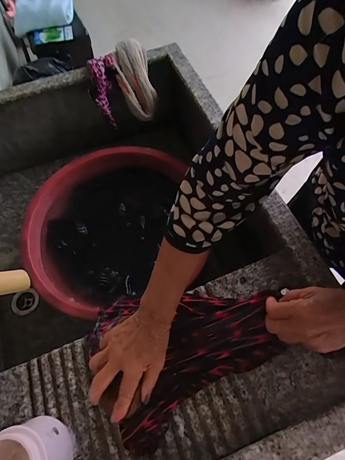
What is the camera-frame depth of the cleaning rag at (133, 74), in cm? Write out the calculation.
Edges: (124, 40), (146, 121)
True span across the view ≈ 19.2 cm
Span in pixels = sqrt((146 - 124)^2 + (121 - 40)^2) = 84 px
Focal length ≈ 290 px
Depth = focal length * true span / span in pixels = 290 * 19.2 / 84 = 66.3 cm
